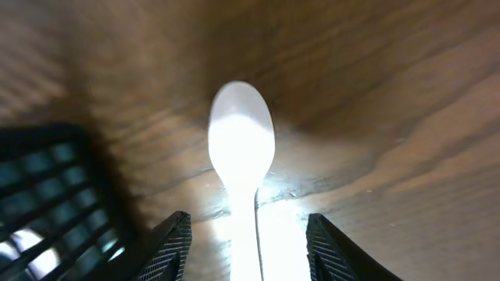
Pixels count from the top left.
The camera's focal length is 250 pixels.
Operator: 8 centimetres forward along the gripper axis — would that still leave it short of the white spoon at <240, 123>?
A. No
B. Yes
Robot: A. No
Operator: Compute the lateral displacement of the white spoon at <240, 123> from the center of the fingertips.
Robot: Left: 0.4 centimetres.
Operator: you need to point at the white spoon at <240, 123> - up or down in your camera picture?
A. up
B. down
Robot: A. up
